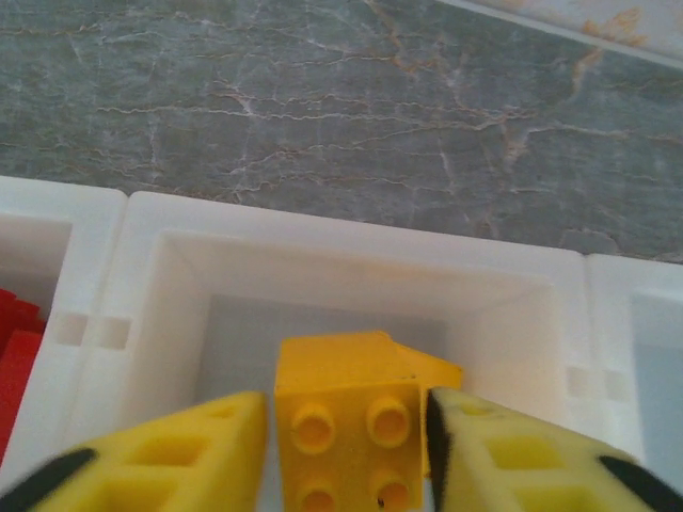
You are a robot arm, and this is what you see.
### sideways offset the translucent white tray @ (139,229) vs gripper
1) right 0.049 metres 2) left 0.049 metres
2) left 0.049 metres

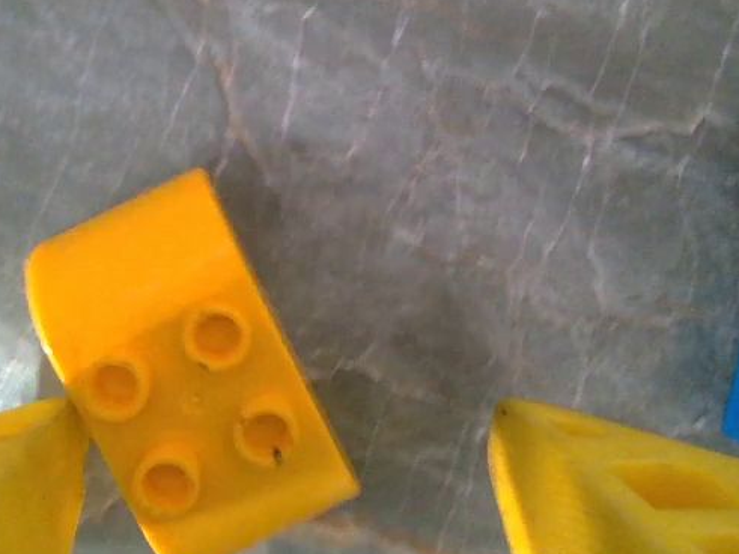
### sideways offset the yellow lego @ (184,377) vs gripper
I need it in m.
Left 0.015 metres

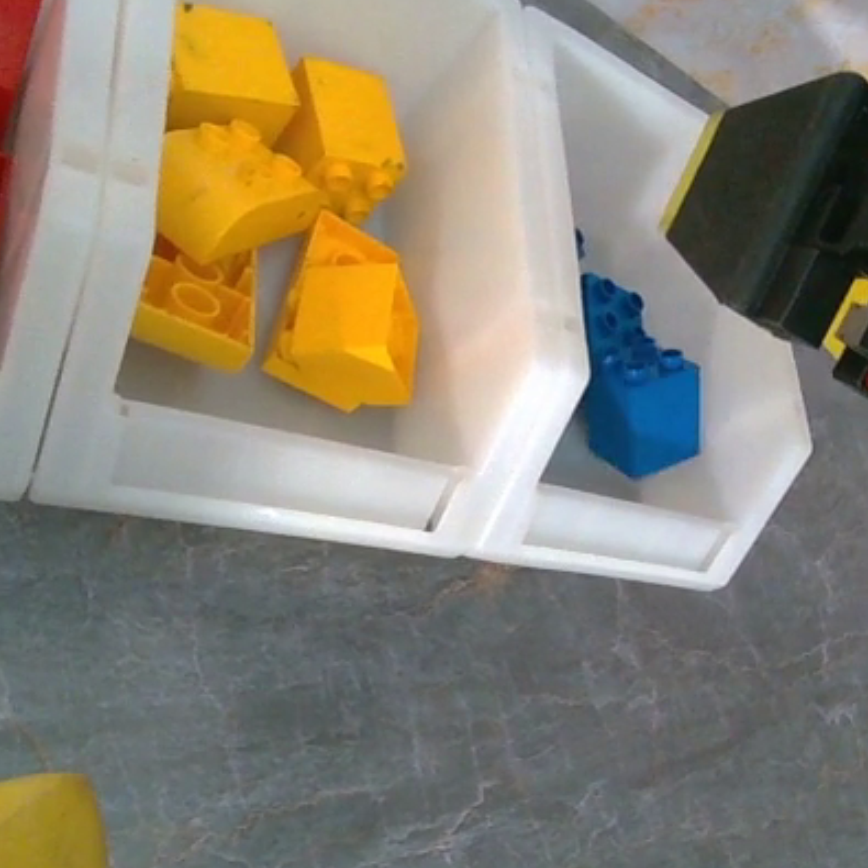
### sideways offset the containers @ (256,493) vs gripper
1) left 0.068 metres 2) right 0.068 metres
1) left 0.068 metres

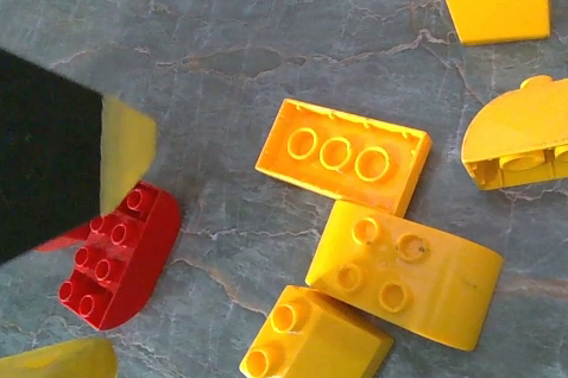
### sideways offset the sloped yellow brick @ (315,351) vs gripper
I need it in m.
Left 0.011 metres

